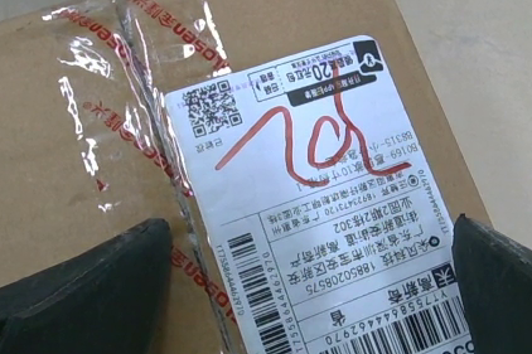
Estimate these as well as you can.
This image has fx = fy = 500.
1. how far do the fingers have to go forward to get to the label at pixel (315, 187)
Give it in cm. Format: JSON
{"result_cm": 1.6}
